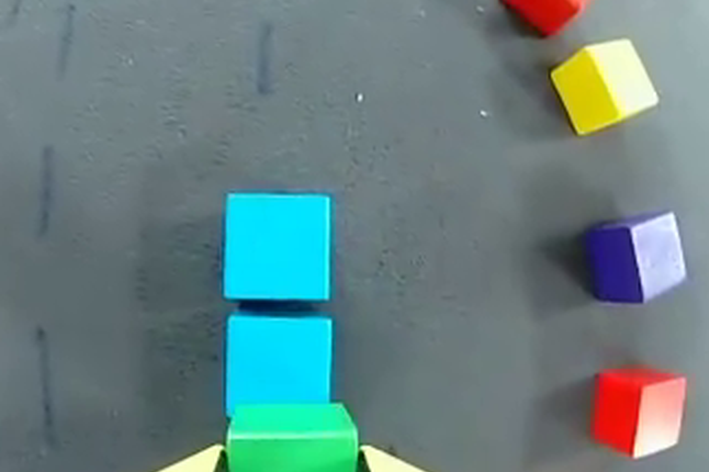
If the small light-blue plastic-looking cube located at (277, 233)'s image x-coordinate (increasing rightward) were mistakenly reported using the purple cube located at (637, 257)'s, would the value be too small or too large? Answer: too large
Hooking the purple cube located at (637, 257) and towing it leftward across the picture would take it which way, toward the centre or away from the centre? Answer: toward the centre
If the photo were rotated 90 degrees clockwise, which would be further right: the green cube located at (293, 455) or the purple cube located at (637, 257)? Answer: the purple cube
